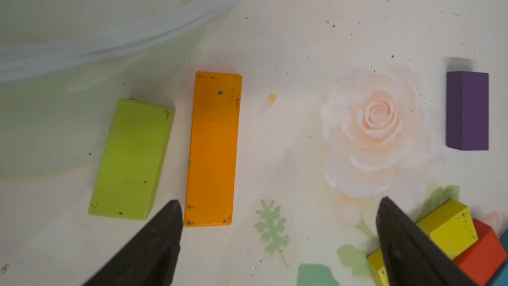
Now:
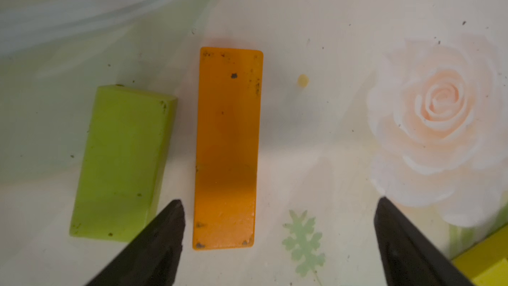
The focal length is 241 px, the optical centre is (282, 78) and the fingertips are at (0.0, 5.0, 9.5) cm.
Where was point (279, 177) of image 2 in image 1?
[253, 171]
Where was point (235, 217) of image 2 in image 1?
[218, 201]
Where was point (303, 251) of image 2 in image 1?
[271, 234]
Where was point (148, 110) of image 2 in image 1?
[154, 117]
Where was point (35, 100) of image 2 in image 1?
[65, 109]
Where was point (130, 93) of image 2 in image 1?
[141, 104]
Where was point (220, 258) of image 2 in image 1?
[205, 236]
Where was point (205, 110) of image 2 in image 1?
[199, 116]
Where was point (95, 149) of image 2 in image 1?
[113, 146]
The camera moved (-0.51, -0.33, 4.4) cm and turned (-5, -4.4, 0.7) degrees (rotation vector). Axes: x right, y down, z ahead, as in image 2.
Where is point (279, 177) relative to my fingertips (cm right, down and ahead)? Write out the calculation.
Same point in image 1: (253, 171)
Lens distortion: small
With the camera's turn undone = (253, 171) rotated by (5, 4.4, -0.7) degrees = (273, 147)
Disparity in y = 147 - 177 = -30 px
Pixels from centre = 147 - 78 = 69 px
Depth = (focal length * move down - pixels from centre * move ahead) / disparity = (241 * (-0.33) - 69 * 4.4) / (-30) = (-79.53 - 303.6) / (-30) = -383.13 / (-30) = 12.8 cm
Right of the camera ~ -0.2 cm
Down from the camera ~ 4.9 cm
From the fingertips = (right, down, depth) - fingertips = (-0.2, 4.9, 12.8) - (0.0, 5.0, 9.5) = (-0.2, -0.1, 3.3) cm
Between the fingers? no
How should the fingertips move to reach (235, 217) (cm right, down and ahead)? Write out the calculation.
Same point in image 1: (218, 201)
Lens distortion: small
With the camera's turn undone = (218, 201) rotated by (5, 4.4, -0.7) degrees = (241, 174)
Disparity in y = 174 - 217 = -43 px
Pixels from centre = 174 - 78 = 96 px
Depth = (focal length * move down - pixels from centre * move ahead) / disparity = (241 * (-0.33) - 96 * 4.4) / (-43) = (-79.53 - 422.4) / (-43) = -501.93 / (-43) = 11.7 cm
Right of the camera ~ -2.3 cm
Down from the camera ~ 6.3 cm
From the fingertips = (right, down, depth) - fingertips = (-2.3, 6.3, 11.7) - (0.0, 5.0, 9.5) = (-2.3, 1.3, 2.2) cm
Between the fingers? no
